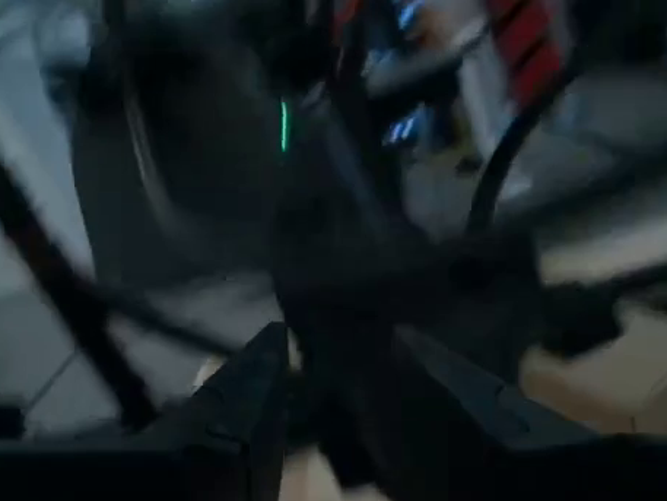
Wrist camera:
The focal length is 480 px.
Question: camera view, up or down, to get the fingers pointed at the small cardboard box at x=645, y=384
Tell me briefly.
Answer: The gripper should go down.

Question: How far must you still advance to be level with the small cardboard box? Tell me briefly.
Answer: Looks like 193mm.

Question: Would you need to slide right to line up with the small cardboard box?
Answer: Yes.

